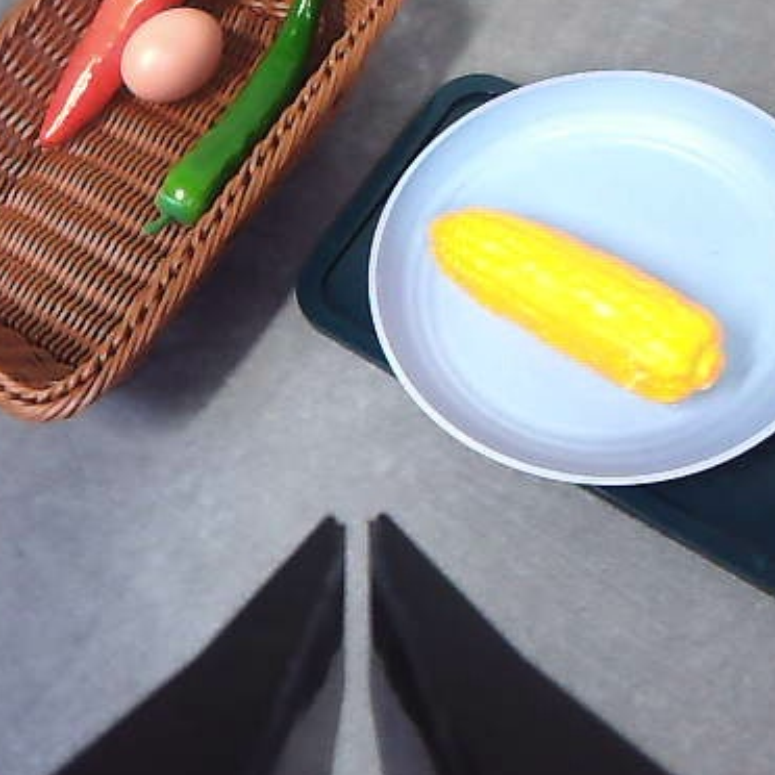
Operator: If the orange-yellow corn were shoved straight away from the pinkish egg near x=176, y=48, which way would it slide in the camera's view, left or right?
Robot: right
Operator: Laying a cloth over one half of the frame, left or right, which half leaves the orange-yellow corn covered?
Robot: right
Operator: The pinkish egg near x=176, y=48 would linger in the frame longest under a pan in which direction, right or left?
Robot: left
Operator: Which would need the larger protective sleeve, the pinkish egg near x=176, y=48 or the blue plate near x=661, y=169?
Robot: the blue plate
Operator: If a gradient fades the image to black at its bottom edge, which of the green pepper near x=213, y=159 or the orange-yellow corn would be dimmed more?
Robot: the orange-yellow corn
